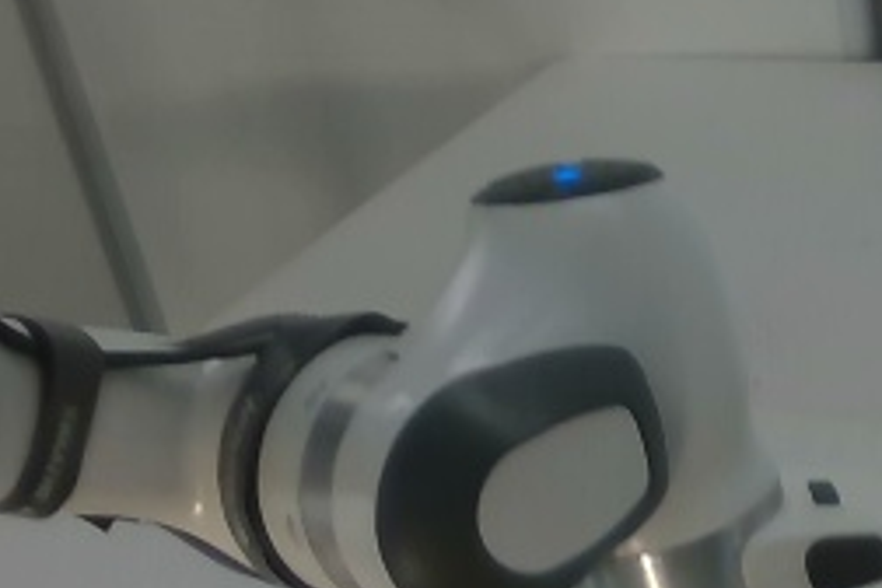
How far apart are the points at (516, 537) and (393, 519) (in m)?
0.040
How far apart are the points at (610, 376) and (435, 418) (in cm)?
6.5
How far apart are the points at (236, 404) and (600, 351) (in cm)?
13.3
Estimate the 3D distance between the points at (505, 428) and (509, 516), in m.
0.028
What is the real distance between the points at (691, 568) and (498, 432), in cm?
11.5
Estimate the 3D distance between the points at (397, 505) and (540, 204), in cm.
11.7
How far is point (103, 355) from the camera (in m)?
0.717
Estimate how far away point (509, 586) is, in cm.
69.4
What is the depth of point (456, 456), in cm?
67.6
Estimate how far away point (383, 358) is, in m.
0.712
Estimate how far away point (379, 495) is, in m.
0.677
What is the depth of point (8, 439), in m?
0.687
